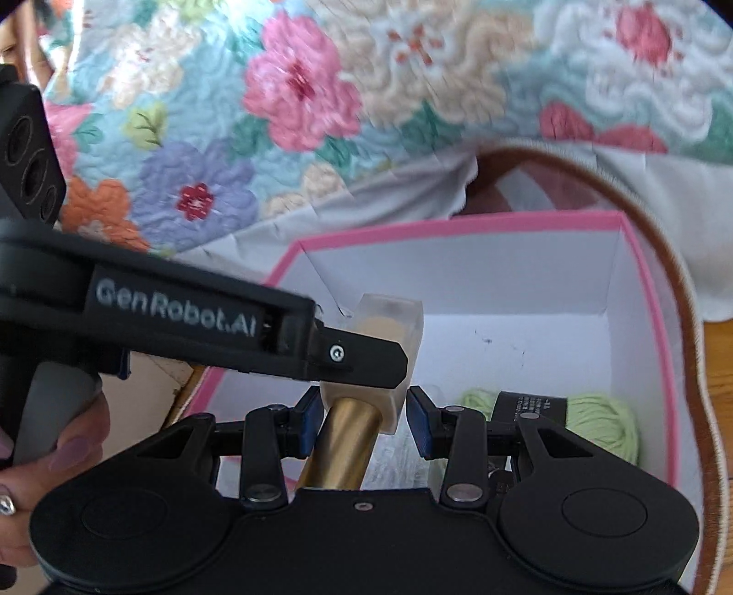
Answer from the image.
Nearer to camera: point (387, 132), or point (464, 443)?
Point (464, 443).
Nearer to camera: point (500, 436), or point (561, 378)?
Point (500, 436).
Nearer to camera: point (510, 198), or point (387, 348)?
Point (387, 348).
